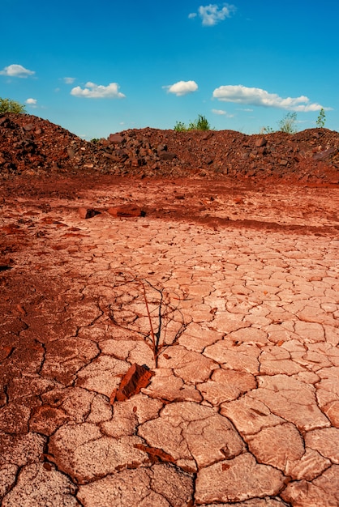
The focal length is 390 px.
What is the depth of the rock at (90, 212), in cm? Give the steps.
Endpoints: (78, 210), (100, 213)
Physical size ~ 36.6 cm
Apparent size = sqrt((100 - 78)**2 + (213 - 210)**2) = 22 px
Distance = focal length * physical size / apparent size = 390 * 36.6 / 22 = 648.8 cm
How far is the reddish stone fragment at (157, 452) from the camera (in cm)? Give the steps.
Endpoints: (134, 447), (174, 459)
Physical size ~ 18.9 cm
Apparent size = sqrt((174 - 134)**2 + (459 - 447)**2) = 42 px
Distance = focal length * physical size / apparent size = 390 * 18.9 / 42 = 175.5 cm
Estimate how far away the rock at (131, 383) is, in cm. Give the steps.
Endpoints: (145, 365), (111, 404)
Physical size ~ 29.1 cm
Apparent size = sqrt((145 - 111)**2 + (404 - 365)**2) = 52 px
Distance = focal length * physical size / apparent size = 390 * 29.1 / 52 = 218.2 cm
